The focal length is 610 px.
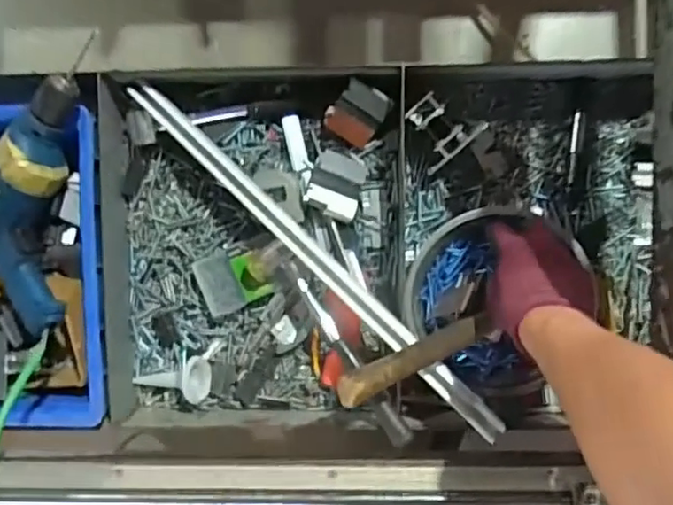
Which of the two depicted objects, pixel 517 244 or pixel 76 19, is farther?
pixel 76 19

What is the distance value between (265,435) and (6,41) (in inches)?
37.15

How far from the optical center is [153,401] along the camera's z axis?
77.6cm

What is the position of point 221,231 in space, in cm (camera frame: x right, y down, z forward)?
(-14.0, -2.5, 75.0)

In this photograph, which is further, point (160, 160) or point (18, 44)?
point (18, 44)

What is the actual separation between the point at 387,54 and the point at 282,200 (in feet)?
2.105

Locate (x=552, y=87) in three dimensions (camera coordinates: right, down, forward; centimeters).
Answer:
(25.8, -19.8, 73.2)

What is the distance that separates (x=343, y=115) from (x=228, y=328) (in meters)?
0.294

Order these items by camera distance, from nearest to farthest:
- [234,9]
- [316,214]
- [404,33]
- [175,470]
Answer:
1. [175,470]
2. [316,214]
3. [404,33]
4. [234,9]

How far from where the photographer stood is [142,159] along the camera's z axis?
749 millimetres

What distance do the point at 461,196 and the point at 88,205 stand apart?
0.426 metres

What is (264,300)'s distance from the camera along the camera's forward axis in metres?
0.756

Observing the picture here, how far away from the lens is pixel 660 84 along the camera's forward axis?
1.572 feet

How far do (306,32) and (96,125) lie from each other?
0.792 m

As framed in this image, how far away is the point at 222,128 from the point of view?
0.743 meters

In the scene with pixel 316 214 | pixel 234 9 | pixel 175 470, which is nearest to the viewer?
pixel 175 470

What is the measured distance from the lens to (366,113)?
712mm

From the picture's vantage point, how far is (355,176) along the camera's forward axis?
2.404 feet

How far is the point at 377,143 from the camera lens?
29.01 inches

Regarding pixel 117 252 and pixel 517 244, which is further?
pixel 117 252

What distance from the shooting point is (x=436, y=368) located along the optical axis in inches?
25.65

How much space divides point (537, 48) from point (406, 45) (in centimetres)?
26.2

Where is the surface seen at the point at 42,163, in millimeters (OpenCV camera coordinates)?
(-309, -93, 648)
